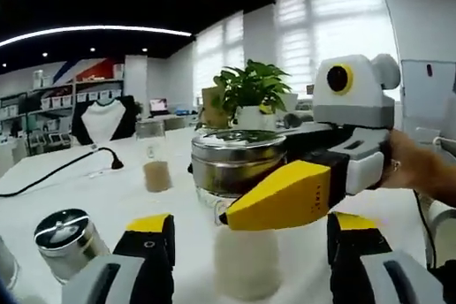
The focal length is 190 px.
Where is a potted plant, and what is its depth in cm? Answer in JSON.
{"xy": [253, 89], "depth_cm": 84.5}
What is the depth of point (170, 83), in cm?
492.7
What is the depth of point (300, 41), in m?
2.315
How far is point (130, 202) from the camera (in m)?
0.237
